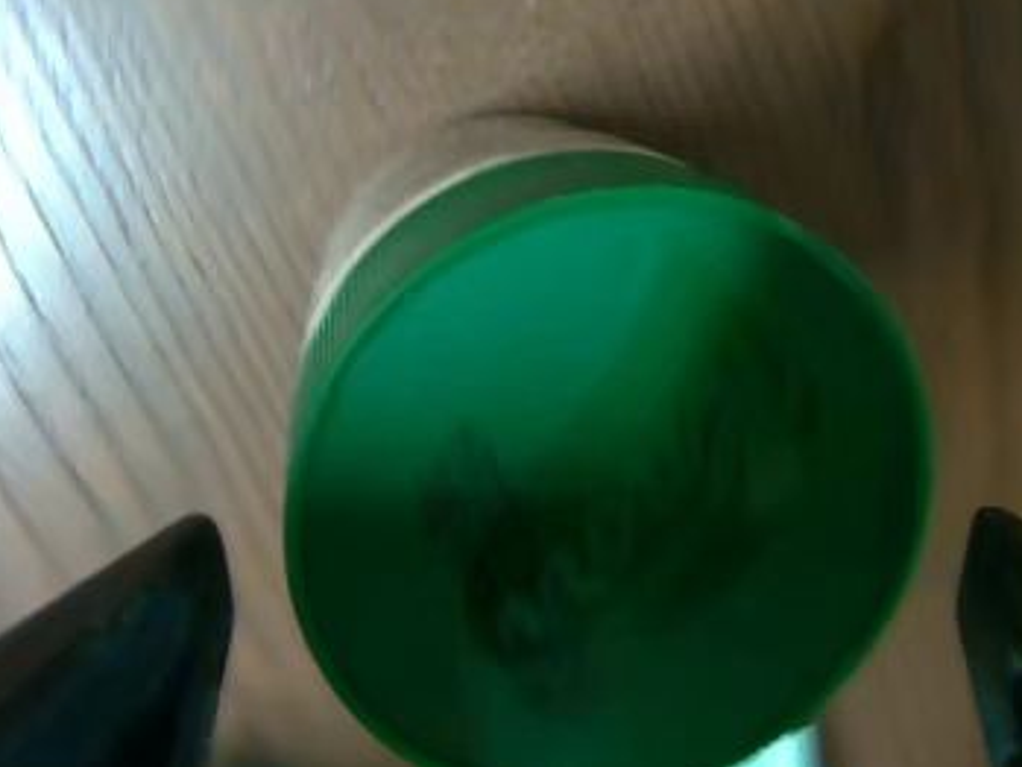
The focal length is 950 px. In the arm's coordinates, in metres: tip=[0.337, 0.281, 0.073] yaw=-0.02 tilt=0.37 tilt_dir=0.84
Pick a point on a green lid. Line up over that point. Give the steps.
Green lid: at (607, 481)
Spot straight below the gripper: (578, 596)
Error right in the image ≈ 0.003 m
Error up in the image ≈ 0.011 m
Image right, in the arm's axes = (cos(yaw), sin(yaw)) = (cos(-0.02), sin(-0.02)) = (1.000, -0.020)
Image up, in the arm's axes = (-sin(yaw), cos(yaw)) = (0.020, 1.000)
Move = error right × image right + error up × image up = 0.003 × (1.000, -0.020) + 0.011 × (0.020, 1.000) = (0.003, 0.011) m
Target = tip + move = (0.337, 0.281) + (0.003, 0.011) = (0.340, 0.292) m
Length of the move = √(0.003² + 0.011²) = 0.011 m
Already lined up (within 0.02 m)? 0.011 < 0.02, so yes
